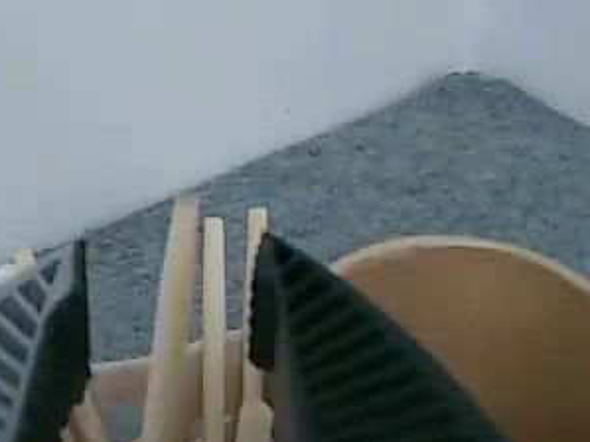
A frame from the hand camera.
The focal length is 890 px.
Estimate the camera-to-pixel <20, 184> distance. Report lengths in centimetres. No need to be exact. ~44 cm
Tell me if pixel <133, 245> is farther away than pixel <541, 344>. yes
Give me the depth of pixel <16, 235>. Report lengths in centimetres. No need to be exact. ~46 cm
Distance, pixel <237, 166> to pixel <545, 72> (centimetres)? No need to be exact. ~24 cm
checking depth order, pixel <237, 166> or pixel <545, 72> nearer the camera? pixel <237, 166>
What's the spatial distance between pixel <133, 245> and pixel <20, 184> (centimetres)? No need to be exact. ~8 cm
